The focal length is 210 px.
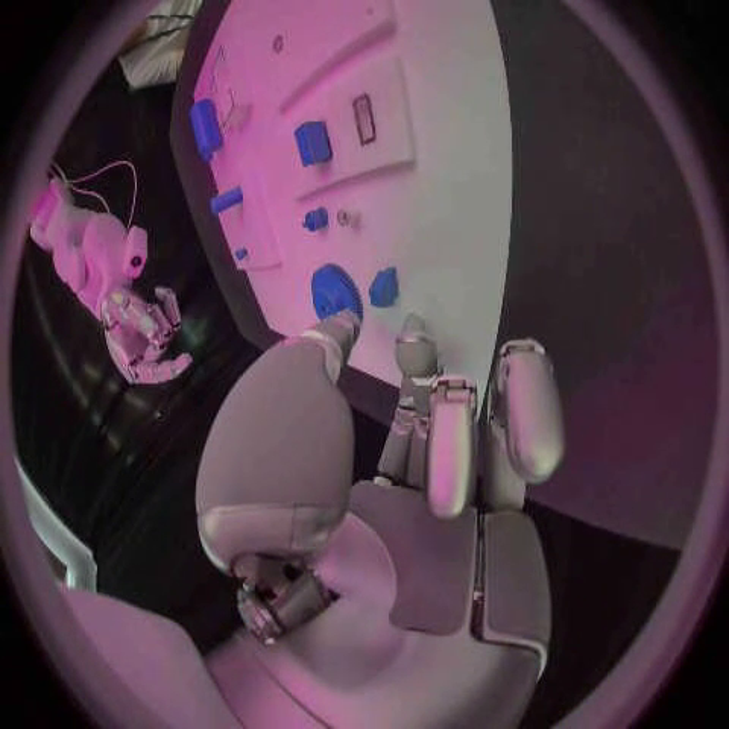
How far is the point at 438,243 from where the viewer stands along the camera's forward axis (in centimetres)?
11.7

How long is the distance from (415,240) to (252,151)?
194 millimetres

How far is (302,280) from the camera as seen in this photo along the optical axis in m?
0.234

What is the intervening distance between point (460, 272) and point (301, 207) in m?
0.149

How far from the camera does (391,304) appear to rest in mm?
153

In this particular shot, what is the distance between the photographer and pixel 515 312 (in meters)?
0.109

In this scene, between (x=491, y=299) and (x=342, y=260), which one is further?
(x=342, y=260)

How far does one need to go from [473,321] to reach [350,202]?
113 mm

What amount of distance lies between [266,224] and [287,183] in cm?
6.8

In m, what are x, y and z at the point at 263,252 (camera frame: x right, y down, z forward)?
(-0.137, -0.118, 0.237)

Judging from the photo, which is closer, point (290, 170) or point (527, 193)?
point (527, 193)

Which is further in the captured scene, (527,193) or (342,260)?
(342,260)

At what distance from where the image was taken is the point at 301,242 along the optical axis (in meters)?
0.196

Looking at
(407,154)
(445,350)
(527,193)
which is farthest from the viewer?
(445,350)

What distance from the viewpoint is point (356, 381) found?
289 mm

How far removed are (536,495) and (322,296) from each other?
0.303 meters

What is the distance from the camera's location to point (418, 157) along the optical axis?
0.092 m

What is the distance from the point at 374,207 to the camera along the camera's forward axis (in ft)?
0.420

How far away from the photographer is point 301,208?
0.168 m

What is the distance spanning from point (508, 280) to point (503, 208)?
0.114 ft

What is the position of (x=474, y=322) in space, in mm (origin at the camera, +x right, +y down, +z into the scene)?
(74, -23, 130)

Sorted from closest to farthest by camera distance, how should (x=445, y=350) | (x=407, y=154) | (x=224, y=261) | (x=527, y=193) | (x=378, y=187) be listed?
(x=527, y=193) < (x=407, y=154) < (x=378, y=187) < (x=445, y=350) < (x=224, y=261)

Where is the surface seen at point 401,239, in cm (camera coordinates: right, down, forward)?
(2.3, -6.8, 13.0)
